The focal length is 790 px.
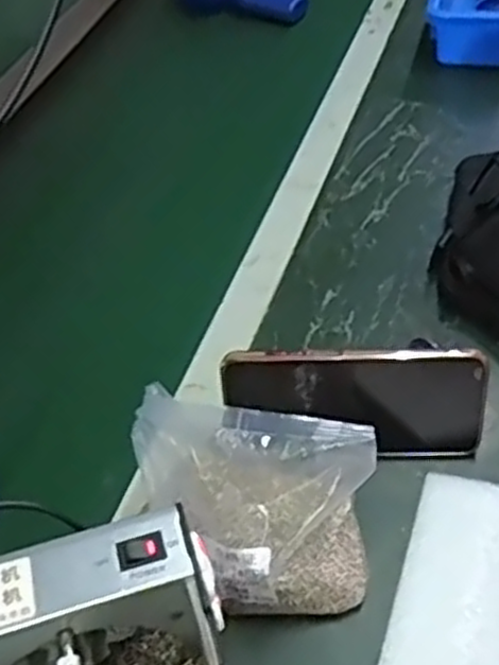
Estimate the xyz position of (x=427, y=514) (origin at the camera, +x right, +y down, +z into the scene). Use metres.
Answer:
(0.114, 0.117, 0.494)

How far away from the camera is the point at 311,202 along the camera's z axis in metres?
0.738

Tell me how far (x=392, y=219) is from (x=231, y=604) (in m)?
0.396

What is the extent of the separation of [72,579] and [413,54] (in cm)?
77.1

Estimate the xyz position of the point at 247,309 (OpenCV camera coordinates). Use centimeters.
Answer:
(-0.1, -1.9, 66.4)

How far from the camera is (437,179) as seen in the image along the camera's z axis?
753 millimetres

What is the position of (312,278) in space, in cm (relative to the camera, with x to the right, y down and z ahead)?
(5.4, -4.6, 67.5)

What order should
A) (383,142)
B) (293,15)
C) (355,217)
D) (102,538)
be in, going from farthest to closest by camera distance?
(293,15) > (383,142) > (355,217) > (102,538)

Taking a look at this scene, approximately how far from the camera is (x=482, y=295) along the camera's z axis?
613 mm

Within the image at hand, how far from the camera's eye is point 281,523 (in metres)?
0.469

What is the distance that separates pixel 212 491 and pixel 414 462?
0.142 metres

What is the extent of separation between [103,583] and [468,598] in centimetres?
22.9

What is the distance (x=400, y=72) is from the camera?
35.43 inches

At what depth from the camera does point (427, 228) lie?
2.325ft

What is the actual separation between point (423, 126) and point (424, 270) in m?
0.215

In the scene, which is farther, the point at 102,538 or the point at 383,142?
the point at 383,142

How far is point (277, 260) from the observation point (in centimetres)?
69.7

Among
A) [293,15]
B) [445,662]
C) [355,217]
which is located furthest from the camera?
[293,15]

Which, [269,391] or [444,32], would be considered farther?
[444,32]

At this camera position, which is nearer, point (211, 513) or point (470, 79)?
point (211, 513)

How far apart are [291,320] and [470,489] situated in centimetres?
21.2

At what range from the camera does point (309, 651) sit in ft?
1.480

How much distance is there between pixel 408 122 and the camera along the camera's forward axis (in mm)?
818
